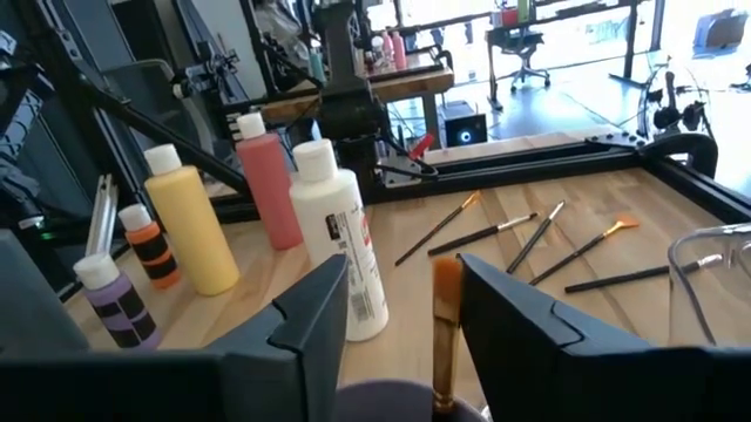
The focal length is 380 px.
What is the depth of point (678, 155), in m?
0.449
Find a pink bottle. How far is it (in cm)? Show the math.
Location: (265, 176)
Edges: (247, 113), (291, 247)
Span in the image = sqrt((291 - 247)**2 + (247 - 113)**2) = 141 px
Actual span ~ 16.6 cm
Distance = focal length * actual span / span in the image = 380 * 16.6 / 141 = 44.7 cm
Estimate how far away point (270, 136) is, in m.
0.430
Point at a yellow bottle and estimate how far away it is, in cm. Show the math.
Location: (191, 229)
Edges: (157, 145), (219, 293)
Span in the image = sqrt((219 - 157)**2 + (293 - 145)**2) = 160 px
Actual span ~ 16.5 cm
Distance = focal length * actual span / span in the image = 380 * 16.5 / 160 = 39.2 cm
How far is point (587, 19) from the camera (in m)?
3.777
